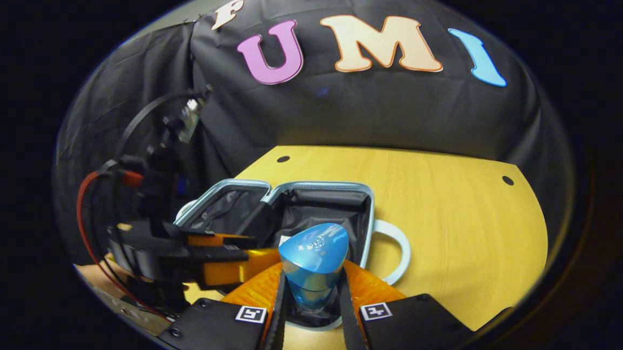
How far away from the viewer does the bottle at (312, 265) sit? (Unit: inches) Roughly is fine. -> 3 in.
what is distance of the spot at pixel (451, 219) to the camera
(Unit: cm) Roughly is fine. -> 29 cm.
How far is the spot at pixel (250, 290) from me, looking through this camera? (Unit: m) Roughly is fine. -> 0.08 m.
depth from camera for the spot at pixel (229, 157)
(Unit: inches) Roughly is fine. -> 36 in.
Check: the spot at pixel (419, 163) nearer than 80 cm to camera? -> Yes.
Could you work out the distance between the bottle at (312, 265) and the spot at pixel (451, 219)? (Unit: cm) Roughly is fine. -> 39 cm.
